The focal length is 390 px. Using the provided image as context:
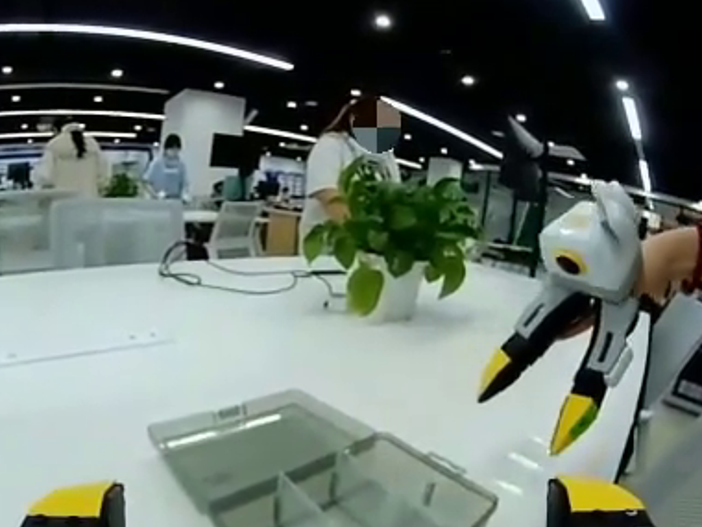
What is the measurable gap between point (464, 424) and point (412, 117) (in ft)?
18.932

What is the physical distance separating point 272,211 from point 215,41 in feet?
7.125

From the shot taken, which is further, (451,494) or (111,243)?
(111,243)

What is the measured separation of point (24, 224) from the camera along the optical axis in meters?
1.275

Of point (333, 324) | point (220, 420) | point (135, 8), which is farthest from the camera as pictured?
point (135, 8)

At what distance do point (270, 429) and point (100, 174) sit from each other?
7.605 feet

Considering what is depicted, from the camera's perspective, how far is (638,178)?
4774 millimetres

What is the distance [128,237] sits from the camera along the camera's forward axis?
1.042 meters

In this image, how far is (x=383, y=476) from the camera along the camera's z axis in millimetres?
287

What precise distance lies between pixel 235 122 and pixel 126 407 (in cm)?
590.8

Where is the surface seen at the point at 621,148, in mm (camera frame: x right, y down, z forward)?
(4037, -1853, 4644)

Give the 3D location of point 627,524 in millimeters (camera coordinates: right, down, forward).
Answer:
(69, 59, 60)

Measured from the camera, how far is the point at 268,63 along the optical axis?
4.327 meters

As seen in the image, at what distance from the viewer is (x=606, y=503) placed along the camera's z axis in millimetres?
71

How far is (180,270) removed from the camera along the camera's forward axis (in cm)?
99.8

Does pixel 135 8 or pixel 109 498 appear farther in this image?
pixel 135 8

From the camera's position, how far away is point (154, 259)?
1.106 meters

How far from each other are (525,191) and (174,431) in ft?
7.462

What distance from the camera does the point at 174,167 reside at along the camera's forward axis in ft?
11.638

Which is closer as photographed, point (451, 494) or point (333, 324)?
point (451, 494)

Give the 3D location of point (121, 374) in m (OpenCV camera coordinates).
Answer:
(-0.284, 0.130, 0.406)

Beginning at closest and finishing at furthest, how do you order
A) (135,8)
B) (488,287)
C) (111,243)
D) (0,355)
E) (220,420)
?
(220,420), (0,355), (111,243), (488,287), (135,8)

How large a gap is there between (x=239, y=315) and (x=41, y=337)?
0.364m
